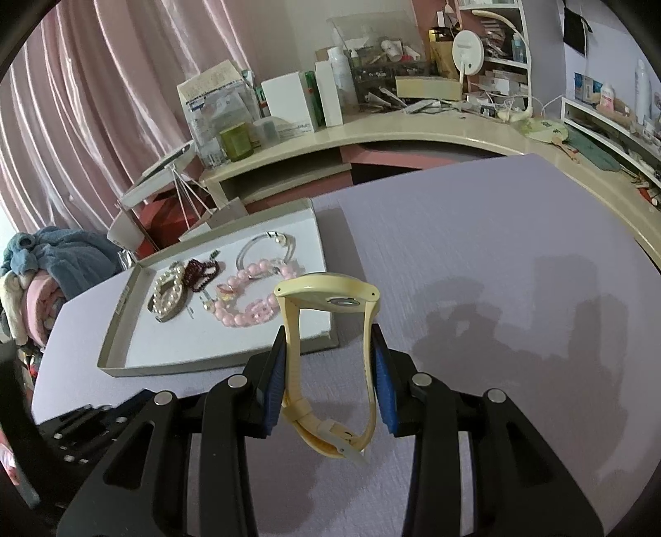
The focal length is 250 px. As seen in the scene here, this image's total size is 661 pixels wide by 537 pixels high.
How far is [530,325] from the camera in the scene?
158 mm

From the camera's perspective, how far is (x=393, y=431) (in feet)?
0.21

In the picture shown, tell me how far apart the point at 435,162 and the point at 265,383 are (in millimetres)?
605

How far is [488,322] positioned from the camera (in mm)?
173

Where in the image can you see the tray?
[120,367]

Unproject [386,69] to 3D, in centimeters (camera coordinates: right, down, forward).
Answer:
(19.7, -70.4, 68.2)

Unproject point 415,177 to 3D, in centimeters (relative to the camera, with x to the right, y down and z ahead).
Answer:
(12.4, -13.2, 33.8)

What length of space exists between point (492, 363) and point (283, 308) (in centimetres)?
15.4

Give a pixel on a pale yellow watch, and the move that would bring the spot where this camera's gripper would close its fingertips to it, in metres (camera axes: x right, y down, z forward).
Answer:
(326, 351), offset (-0.004, 0.029, 0.065)

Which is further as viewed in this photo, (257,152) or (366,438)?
(257,152)

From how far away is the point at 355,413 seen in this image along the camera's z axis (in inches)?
6.12

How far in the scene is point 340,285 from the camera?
0.352ft

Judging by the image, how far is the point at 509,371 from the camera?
14.2 cm

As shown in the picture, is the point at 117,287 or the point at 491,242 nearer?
the point at 491,242

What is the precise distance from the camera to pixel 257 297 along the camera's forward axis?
0.25 metres

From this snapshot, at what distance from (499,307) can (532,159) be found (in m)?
0.36

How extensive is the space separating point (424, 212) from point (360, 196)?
0.303 ft

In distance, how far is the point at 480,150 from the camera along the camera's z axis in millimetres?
491

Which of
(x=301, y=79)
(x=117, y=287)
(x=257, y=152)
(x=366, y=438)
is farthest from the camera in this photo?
(x=257, y=152)

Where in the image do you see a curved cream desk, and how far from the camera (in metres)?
[413,132], 0.520 metres
